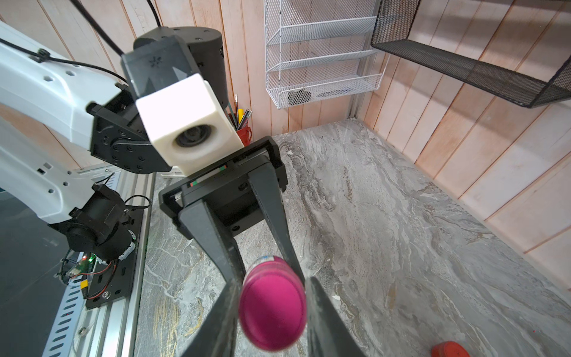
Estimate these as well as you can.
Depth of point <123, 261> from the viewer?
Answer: 39.6 cm
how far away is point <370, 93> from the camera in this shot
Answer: 71.0 cm
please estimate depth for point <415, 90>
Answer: 55.9 cm
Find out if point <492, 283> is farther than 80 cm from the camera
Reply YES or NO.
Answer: NO
